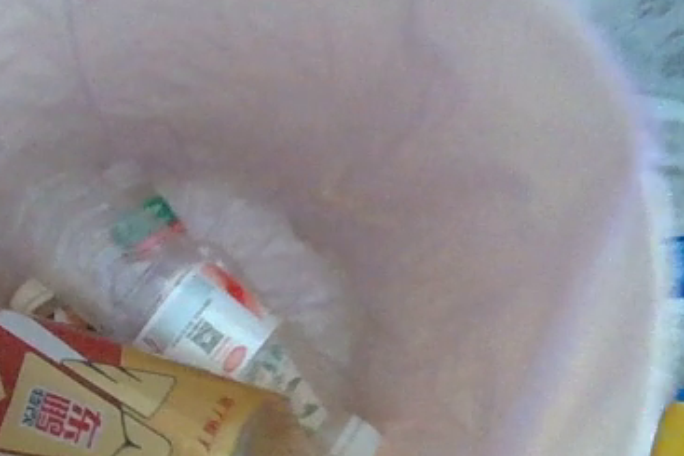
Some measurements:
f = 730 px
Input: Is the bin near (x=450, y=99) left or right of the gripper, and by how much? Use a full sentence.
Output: The lateral offset of the bin near (x=450, y=99) from the gripper fingertips is 60 millimeters to the right.
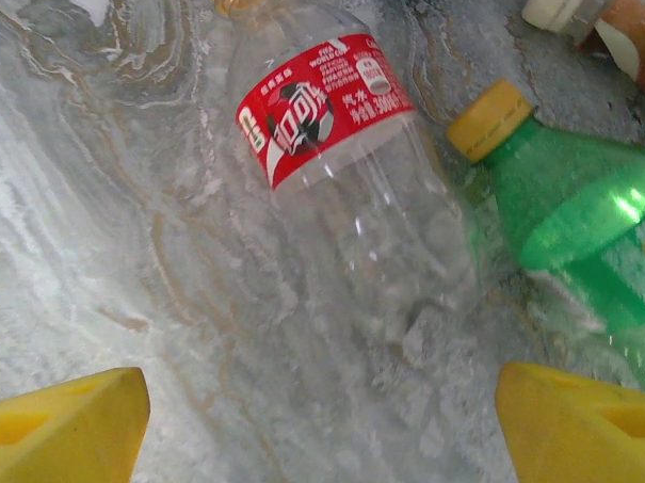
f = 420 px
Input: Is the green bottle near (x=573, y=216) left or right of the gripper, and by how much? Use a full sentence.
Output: The lateral offset of the green bottle near (x=573, y=216) from the gripper fingertips is 88 millimeters to the right.
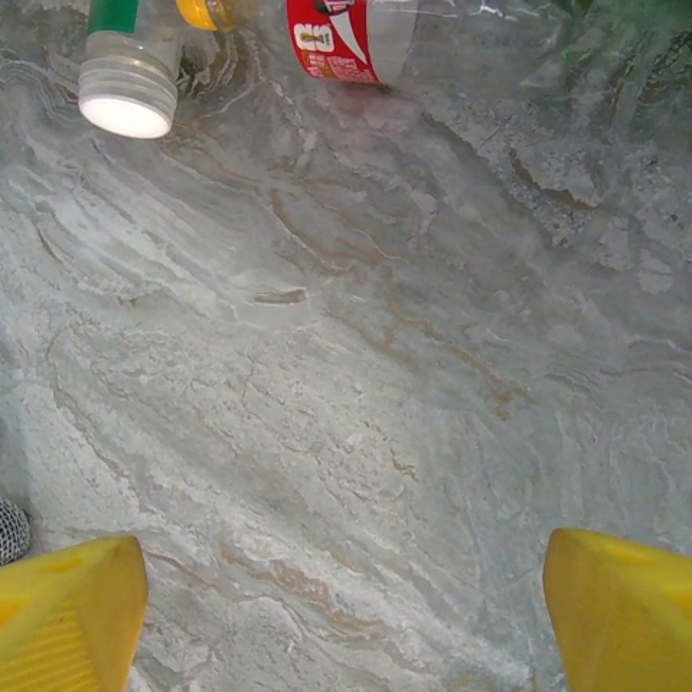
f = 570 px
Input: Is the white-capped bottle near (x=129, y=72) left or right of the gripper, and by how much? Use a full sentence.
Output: The lateral offset of the white-capped bottle near (x=129, y=72) from the gripper fingertips is 88 millimeters to the left.
